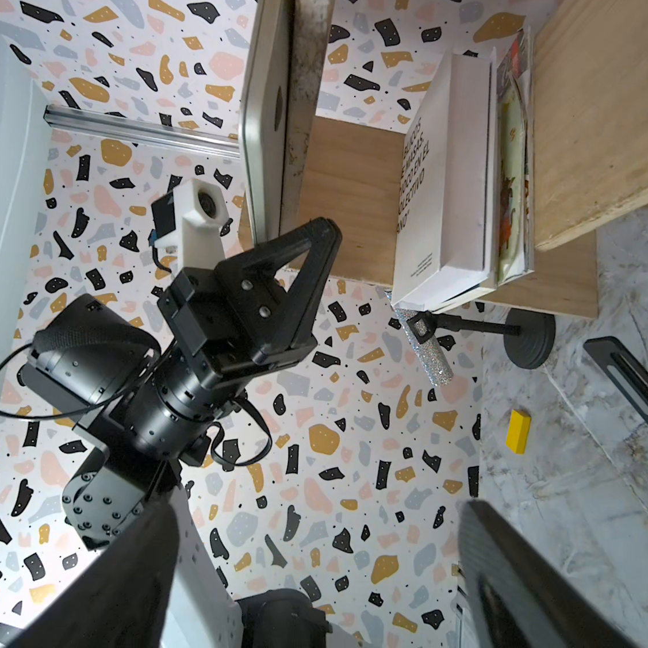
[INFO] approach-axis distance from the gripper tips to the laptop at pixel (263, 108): 10.6 cm
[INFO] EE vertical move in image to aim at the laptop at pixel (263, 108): up
